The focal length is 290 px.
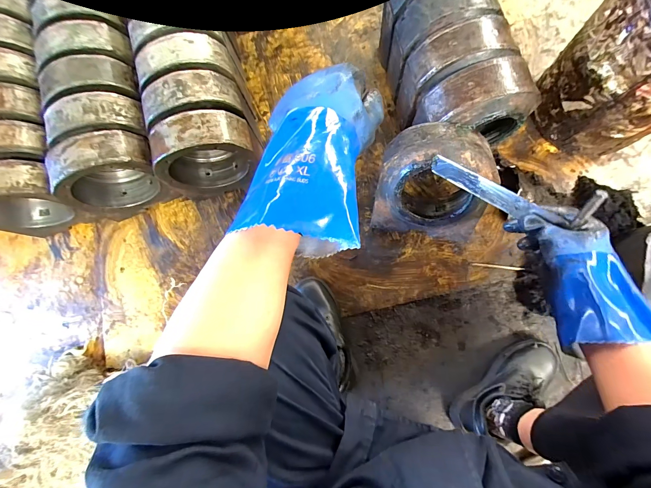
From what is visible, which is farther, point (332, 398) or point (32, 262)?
point (32, 262)

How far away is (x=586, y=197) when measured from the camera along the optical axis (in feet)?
2.34

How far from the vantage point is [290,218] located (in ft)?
0.74

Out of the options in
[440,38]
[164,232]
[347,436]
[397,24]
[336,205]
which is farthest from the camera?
[164,232]

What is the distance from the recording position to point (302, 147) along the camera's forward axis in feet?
0.80

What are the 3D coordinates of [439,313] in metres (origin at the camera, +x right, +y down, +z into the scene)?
(0.276, 0.169, 0.710)

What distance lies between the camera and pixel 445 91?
577 millimetres

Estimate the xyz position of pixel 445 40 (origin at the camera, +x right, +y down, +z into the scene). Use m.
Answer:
(0.234, -0.397, 0.570)

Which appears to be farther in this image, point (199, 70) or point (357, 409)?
point (199, 70)

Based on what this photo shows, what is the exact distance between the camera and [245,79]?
2.816 ft

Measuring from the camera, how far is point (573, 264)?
362 mm

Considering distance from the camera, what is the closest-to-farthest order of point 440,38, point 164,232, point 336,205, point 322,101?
point 336,205, point 322,101, point 440,38, point 164,232

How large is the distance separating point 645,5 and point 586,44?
12.8 cm

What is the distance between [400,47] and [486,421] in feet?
2.67

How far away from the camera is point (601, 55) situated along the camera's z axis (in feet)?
1.82

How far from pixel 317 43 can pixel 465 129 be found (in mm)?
549

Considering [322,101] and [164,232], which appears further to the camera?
[164,232]

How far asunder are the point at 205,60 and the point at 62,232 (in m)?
0.64

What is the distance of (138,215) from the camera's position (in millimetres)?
826

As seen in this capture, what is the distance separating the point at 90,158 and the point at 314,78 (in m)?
0.57

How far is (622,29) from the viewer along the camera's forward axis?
50.2 centimetres

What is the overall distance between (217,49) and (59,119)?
14.54 inches

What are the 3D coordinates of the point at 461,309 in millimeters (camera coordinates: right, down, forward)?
(333, 161, 717)
